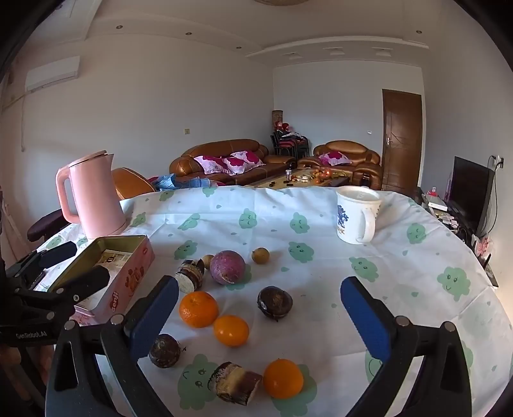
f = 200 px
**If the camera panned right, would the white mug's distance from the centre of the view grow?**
no

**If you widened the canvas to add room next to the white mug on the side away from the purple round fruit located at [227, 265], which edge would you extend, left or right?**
right

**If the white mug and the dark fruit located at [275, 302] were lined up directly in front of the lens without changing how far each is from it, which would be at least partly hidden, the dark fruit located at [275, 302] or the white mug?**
the white mug

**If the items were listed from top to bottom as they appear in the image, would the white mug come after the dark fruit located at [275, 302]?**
no

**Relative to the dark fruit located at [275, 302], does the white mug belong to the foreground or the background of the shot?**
the background

